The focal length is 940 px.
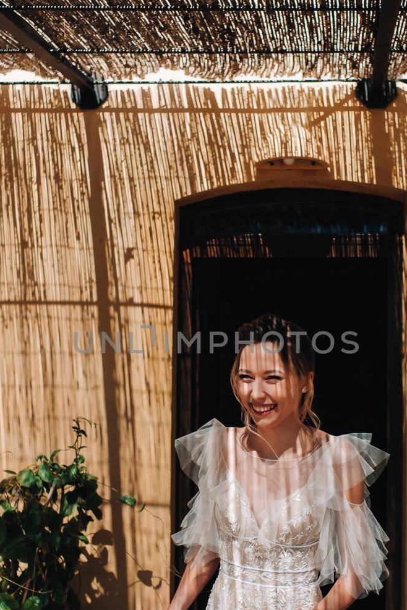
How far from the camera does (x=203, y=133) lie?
13.8 feet

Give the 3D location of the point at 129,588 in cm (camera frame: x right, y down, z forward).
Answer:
(-32, 123, 406)

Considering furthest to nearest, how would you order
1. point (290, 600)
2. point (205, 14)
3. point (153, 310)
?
point (153, 310), point (205, 14), point (290, 600)

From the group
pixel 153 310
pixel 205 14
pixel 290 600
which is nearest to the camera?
pixel 290 600

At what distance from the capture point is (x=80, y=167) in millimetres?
4239

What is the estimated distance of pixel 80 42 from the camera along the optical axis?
3.82 metres

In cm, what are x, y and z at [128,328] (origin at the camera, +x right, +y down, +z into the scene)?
(-33, 10, 416)

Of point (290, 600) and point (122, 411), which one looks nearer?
point (290, 600)

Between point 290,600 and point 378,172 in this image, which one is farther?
point 378,172

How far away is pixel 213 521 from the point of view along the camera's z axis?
9.81ft

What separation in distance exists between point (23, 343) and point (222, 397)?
3.21ft

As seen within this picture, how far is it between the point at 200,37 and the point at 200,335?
53.9 inches

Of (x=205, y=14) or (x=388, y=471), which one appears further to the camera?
(x=388, y=471)

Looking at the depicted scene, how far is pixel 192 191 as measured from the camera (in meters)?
4.19

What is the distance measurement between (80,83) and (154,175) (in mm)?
506

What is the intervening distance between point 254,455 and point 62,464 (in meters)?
1.40

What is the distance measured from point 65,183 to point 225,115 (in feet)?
2.54

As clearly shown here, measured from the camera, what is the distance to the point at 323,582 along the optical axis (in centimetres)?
295

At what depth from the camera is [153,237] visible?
4200 mm

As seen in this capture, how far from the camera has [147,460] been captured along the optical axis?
13.4 ft

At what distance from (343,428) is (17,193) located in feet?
6.15

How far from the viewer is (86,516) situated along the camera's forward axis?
3.82m

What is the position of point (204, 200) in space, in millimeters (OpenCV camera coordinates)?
(4, -482, 4372)
